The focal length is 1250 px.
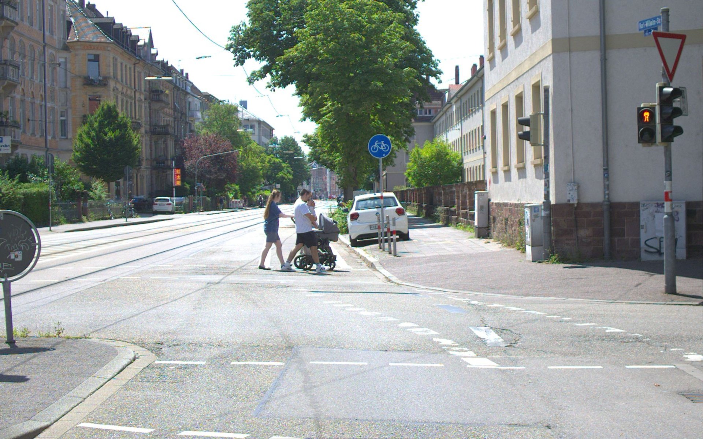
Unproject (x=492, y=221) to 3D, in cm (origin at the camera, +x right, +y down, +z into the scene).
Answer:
(394, 17, 3461)

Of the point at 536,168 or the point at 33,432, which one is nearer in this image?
the point at 33,432

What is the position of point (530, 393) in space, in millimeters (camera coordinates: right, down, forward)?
(1406, 1378, 9737)

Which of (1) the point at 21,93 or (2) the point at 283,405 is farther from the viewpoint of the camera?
(1) the point at 21,93

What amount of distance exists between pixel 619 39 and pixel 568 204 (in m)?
3.11

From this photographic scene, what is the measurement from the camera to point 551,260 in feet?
77.6

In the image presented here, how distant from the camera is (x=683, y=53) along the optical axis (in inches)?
718

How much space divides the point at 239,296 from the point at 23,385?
356 inches

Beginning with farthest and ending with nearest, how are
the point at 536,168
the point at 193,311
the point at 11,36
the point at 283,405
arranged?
the point at 11,36 → the point at 536,168 → the point at 193,311 → the point at 283,405

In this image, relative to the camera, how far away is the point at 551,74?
24.6 m

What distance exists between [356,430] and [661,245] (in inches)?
597

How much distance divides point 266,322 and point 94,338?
8.40ft

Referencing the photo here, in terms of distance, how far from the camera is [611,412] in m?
9.07

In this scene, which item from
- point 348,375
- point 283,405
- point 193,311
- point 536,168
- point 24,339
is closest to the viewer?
point 283,405

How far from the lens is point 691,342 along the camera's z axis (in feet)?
41.7

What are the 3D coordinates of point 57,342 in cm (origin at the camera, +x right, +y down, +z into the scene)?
(-280, 122, 1204)

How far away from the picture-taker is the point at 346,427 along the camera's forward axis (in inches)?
331

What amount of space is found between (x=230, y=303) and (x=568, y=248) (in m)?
8.20

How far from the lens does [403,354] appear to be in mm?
12078

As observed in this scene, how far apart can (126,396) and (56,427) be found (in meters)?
1.41

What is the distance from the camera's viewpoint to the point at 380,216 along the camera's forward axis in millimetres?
35537

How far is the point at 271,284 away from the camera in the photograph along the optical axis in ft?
69.3

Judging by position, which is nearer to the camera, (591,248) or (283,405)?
(283,405)
